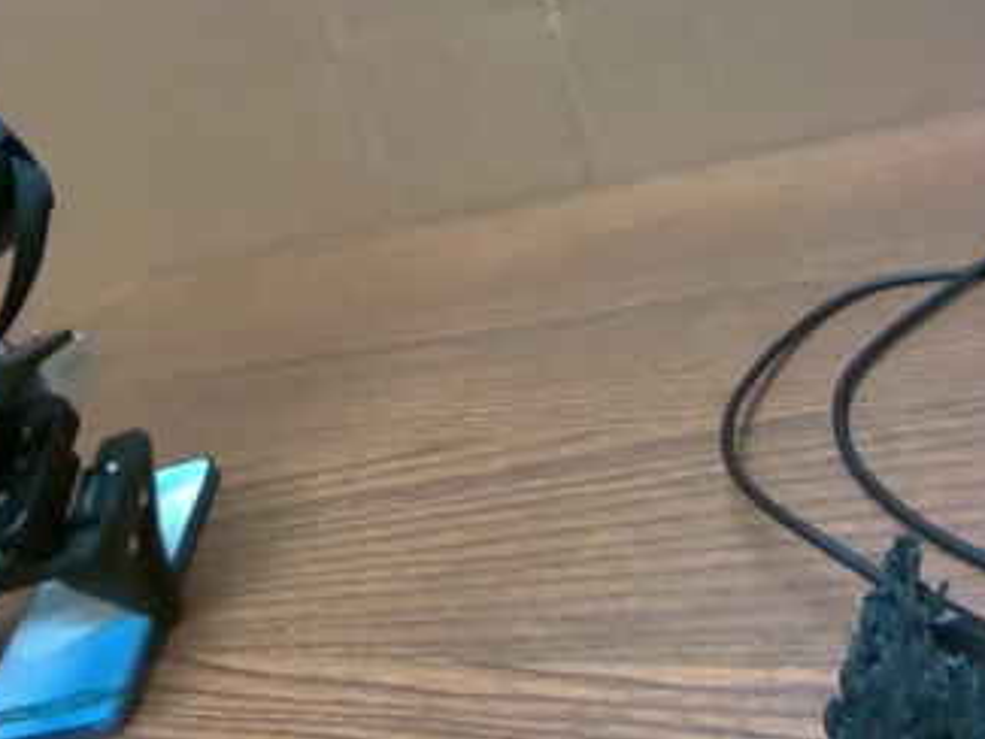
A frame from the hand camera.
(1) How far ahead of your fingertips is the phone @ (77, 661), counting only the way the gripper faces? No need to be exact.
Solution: about 22 centimetres
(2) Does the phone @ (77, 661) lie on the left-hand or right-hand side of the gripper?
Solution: left
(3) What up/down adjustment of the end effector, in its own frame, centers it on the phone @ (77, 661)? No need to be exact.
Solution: down 24 centimetres
